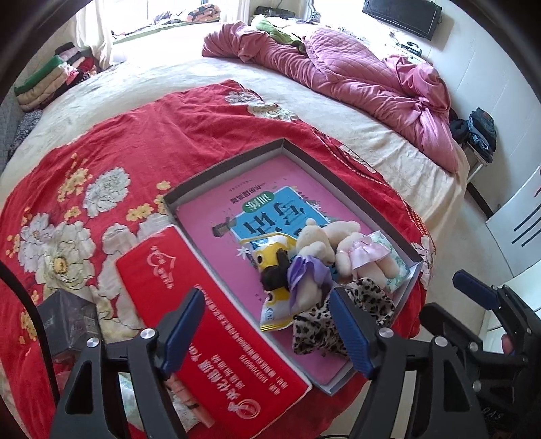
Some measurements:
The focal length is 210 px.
Q: what is distance of point (x=217, y=245) to the camera
A rough figure will do.
A: 10 inches
Q: what is distance of point (x=271, y=107) to the camera
A rough figure will do.
A: 18 inches
Q: what is distance of point (x=436, y=314) to the camera
A rough figure will do.
A: 4 inches
Q: what is distance of point (x=162, y=121) to the camera
A rough figure will do.
A: 15 inches
Q: what is distance of point (x=213, y=405) to the camera
A rough figure will do.
A: 4 inches
Q: what is distance of point (x=332, y=252) to the camera
A rough figure will do.
A: 8 inches
Q: Roughly how far is point (x=217, y=245) from point (x=271, y=107) in the actual scene? A rough figure will do.
A: 15 inches
Q: Between point (x=213, y=405) and point (x=436, y=314), how far is it? A rough figure will do.
A: 6 inches
